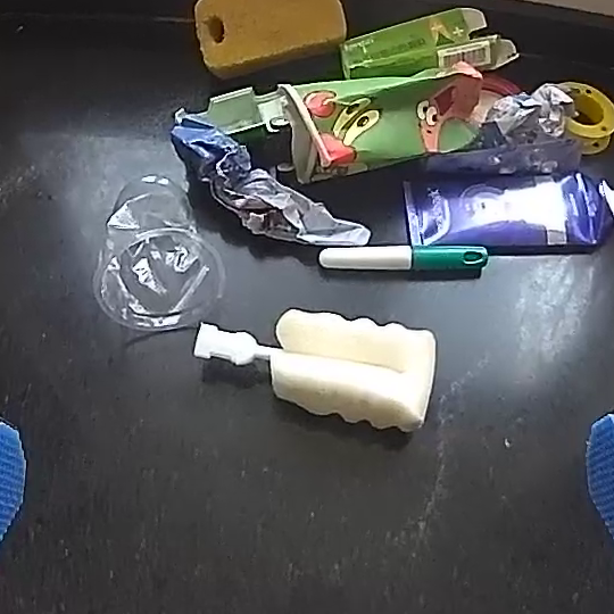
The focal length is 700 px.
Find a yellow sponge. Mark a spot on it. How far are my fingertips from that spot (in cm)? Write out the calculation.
Where the fingertips would meet: pixel (298, 403), depth ≈ 13.1 cm
Yellow sponge: pixel (271, 19), depth ≈ 47.6 cm
Forward = object depth - fingertip depth = 47.6 - 13.1 = 34.5 cm
Right of the fingertips ≈ -2.0 cm
Down from the fingertips ≈ -17.6 cm
Total distance = √(forward² + right² + down²) = √(34.5² + (-2.0)² + (-17.6)²) = 38.8 cm
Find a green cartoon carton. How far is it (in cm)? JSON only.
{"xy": [376, 133], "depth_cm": 40.5}
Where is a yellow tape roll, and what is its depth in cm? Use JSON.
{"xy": [589, 116], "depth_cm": 48.3}
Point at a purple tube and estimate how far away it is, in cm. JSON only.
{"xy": [513, 215], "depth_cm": 42.1}
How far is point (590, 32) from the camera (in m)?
0.503
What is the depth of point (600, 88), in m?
0.511
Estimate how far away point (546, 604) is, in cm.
29.6
